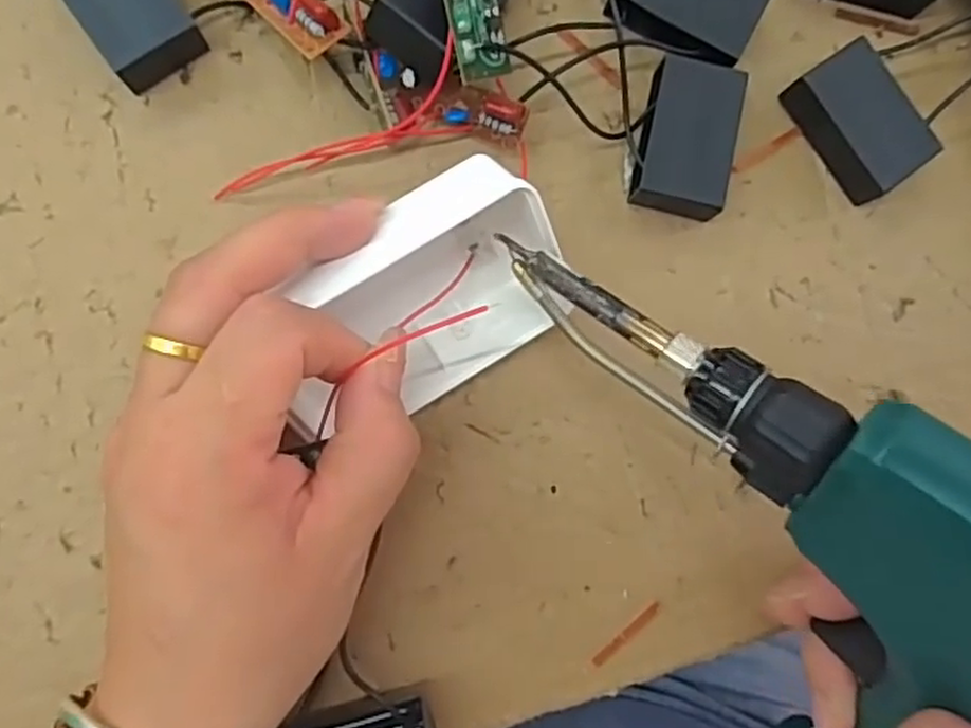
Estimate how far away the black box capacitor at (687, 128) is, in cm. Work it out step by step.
Endpoints: (702, 61), (670, 214)
Real size: about 5.2 cm
Size in pixels = sqrt((702 - 670)^2 + (214 - 61)^2) = 156 px
Focal length: about 780 px
Distance from the camera = focal length * real size / size in pixels = 780 * 5.2 / 156 = 26.0 cm
